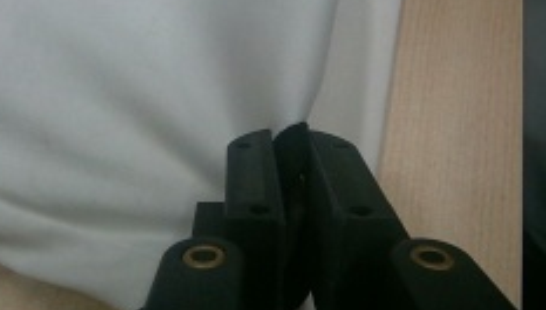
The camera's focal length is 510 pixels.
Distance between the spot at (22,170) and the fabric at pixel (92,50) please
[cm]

It comes to 4.2 centimetres.

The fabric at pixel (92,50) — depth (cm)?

About 14.4 centimetres from the camera.

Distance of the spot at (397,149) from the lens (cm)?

14.6 centimetres or so.

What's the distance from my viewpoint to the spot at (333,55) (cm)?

15.2 centimetres or so.

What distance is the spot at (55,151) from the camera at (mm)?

Close to 127 millimetres.

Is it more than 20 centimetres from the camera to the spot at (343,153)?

no

